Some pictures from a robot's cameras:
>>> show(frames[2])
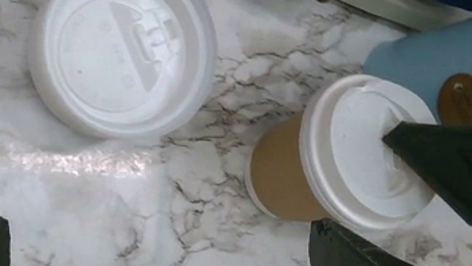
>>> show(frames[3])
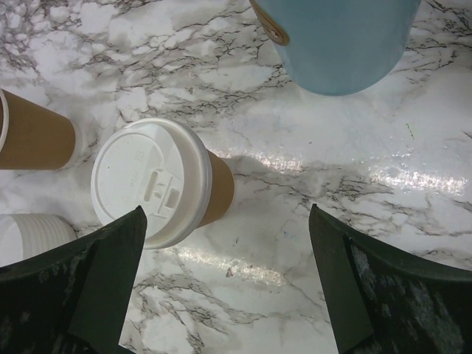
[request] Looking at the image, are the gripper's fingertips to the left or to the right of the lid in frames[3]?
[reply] right
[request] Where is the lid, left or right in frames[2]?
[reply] right
